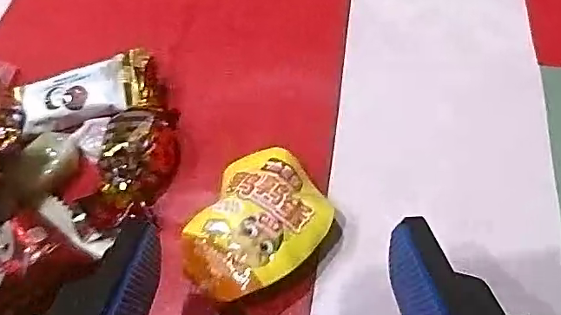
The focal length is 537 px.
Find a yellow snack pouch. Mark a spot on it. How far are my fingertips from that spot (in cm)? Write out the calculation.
Where the fingertips would meet: pixel (278, 231), depth ≈ 12.9 cm
Yellow snack pouch: pixel (258, 233), depth ≈ 13.3 cm
Ahead = object depth - fingertip depth = 13.3 - 12.9 = 0.4 cm
Right of the fingertips ≈ -0.5 cm
Down from the fingertips ≈ 0.2 cm
Total distance = sqrt(ahead^2 + right^2 + down^2) = sqrt(0.4^2 + (-0.5)^2 + 0.2^2) = 0.7 cm
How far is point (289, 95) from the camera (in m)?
0.182
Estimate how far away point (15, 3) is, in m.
0.232
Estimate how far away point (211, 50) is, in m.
0.198
